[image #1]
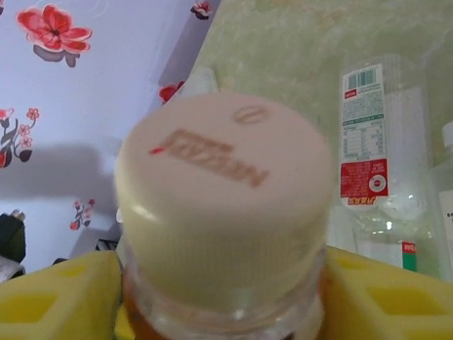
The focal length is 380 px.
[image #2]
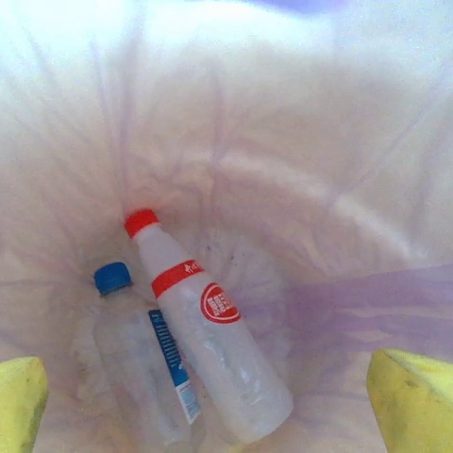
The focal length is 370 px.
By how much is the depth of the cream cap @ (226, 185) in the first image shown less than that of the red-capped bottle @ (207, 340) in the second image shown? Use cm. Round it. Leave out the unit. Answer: 23
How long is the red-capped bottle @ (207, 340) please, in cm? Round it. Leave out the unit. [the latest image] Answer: 21
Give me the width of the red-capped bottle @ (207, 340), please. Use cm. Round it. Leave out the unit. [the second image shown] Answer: 5
